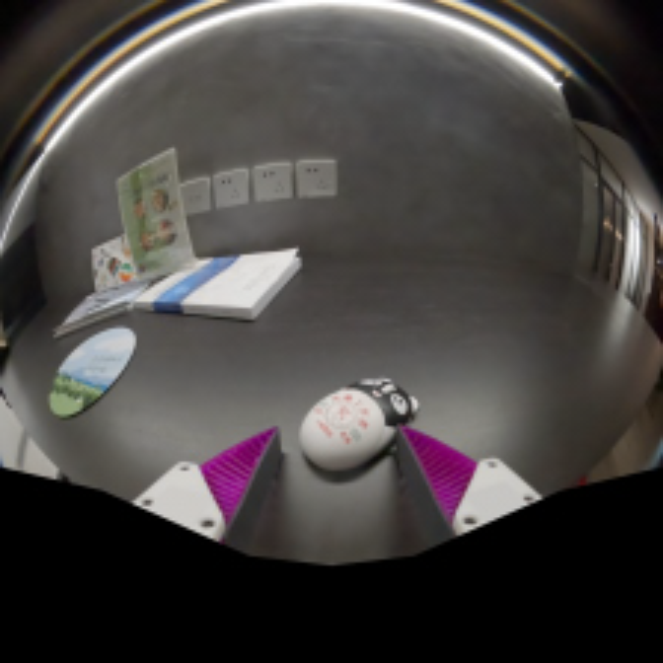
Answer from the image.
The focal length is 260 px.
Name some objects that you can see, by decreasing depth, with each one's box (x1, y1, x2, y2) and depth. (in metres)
white wall socket: [296, 160, 337, 198]; 0.516 m
white wall socket: [252, 163, 293, 201]; 0.515 m
white wall socket: [213, 169, 249, 207]; 0.514 m
white wall socket: [181, 178, 210, 216]; 0.510 m
thin booklet: [118, 148, 195, 281]; 0.461 m
white book: [136, 249, 302, 320]; 0.407 m
white panda figurine: [299, 379, 417, 471]; 0.159 m

